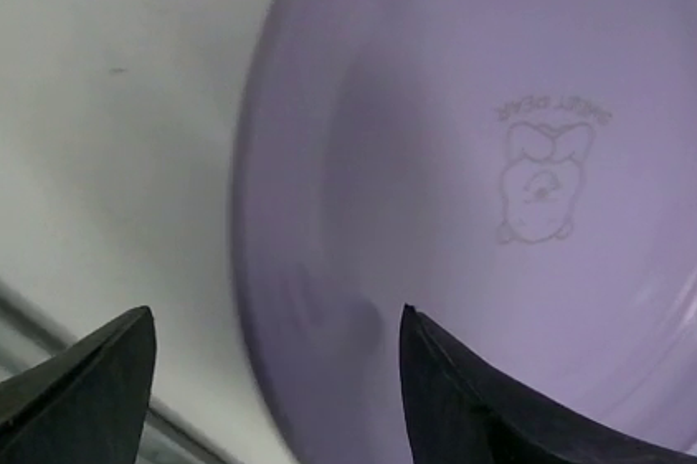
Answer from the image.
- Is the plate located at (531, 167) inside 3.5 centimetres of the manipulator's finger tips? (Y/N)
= N
